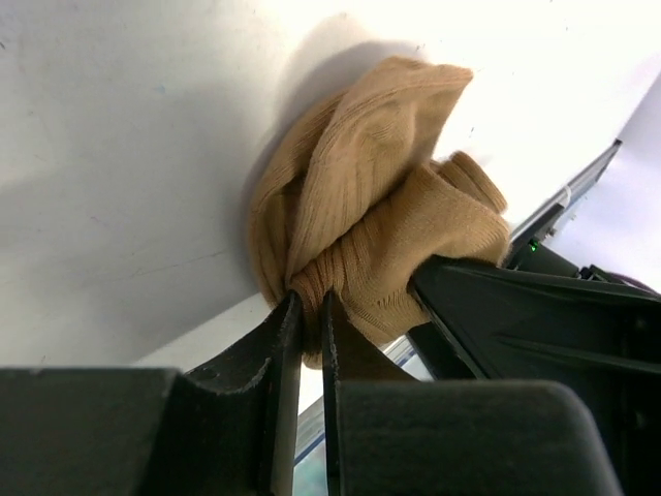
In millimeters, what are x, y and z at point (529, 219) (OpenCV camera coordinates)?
(224, -35, 450)

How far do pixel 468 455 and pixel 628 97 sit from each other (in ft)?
1.800

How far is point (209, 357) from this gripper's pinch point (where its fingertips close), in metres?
0.047

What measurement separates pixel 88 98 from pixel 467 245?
117mm

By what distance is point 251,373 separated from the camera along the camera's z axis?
0.076 meters

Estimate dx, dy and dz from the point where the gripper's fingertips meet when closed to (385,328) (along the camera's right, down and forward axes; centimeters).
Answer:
(2.8, 1.2, 0.6)

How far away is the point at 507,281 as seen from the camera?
139mm

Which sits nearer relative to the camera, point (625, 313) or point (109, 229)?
point (109, 229)

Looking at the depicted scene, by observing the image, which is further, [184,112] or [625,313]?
[625,313]

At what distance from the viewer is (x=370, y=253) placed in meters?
0.143

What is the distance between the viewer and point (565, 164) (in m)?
0.416

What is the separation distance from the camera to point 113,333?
112 millimetres

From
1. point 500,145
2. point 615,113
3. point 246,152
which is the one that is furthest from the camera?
point 615,113

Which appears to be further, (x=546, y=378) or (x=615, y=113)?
(x=615, y=113)

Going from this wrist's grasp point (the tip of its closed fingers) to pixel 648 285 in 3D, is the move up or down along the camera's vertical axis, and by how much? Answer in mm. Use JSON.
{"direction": "down", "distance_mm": 41}

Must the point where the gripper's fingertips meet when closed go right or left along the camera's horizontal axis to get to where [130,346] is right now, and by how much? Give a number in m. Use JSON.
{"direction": "left", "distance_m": 0.054}

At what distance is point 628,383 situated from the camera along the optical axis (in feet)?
0.415

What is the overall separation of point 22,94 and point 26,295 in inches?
1.74

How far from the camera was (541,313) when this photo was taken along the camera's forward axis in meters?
0.136

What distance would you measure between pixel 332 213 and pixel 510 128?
0.532ft

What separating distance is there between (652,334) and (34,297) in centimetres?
17.1

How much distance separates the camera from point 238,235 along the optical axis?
0.125m

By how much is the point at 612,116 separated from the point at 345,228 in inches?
17.83

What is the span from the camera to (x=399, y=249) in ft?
0.456

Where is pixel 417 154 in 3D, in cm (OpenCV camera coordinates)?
(3.2, -3.4, 14.4)

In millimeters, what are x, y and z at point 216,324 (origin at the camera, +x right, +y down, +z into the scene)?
(-41, 27, 146)

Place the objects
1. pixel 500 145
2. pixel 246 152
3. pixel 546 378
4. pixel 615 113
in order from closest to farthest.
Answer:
pixel 246 152
pixel 546 378
pixel 500 145
pixel 615 113
